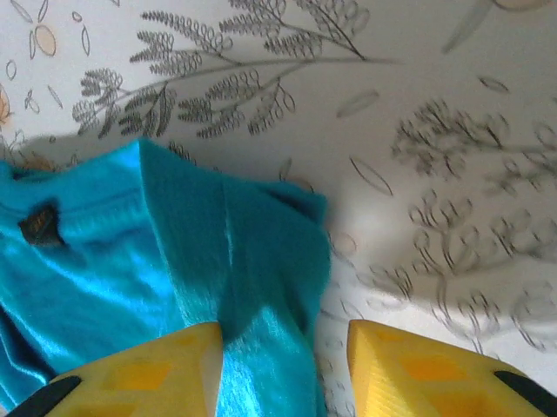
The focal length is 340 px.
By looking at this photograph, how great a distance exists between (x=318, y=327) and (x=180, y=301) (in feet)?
0.170

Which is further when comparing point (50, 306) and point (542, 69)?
point (50, 306)

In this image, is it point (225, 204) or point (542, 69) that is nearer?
point (542, 69)

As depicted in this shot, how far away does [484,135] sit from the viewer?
73 millimetres

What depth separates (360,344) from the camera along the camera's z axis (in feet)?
0.264

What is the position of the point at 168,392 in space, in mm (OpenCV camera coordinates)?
(-20, 32, 59)

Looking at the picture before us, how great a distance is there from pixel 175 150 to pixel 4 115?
0.284 feet

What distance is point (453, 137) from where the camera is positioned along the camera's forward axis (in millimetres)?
76

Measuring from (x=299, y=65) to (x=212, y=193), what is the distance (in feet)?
0.125

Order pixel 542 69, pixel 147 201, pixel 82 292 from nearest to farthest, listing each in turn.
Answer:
pixel 542 69
pixel 147 201
pixel 82 292

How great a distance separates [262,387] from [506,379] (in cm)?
6.3

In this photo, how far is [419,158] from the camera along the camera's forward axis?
0.265 feet

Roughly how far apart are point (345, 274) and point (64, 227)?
0.313ft

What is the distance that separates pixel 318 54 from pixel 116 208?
0.074m

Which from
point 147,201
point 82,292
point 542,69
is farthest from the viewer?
point 82,292

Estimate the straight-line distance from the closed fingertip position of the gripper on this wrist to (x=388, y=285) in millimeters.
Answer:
34

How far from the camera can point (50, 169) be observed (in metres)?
0.142

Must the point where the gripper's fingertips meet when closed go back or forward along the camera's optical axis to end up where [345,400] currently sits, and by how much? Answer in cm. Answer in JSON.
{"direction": "forward", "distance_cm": 3.6}

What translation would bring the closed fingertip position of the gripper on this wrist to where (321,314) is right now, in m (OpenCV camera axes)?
(0.013, 0.000, 0.022)

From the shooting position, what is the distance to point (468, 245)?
0.279 ft

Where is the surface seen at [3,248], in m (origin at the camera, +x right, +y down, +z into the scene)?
(-0.114, 0.017, 0.138)

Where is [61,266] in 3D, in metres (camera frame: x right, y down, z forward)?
(-0.081, 0.021, 0.123)

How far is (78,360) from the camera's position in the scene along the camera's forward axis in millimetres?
144

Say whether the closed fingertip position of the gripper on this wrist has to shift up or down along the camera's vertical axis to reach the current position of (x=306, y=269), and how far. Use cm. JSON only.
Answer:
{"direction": "up", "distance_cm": 1.9}

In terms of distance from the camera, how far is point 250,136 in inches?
3.81

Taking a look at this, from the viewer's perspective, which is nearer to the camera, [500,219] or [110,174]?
[500,219]

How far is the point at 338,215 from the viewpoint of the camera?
96mm
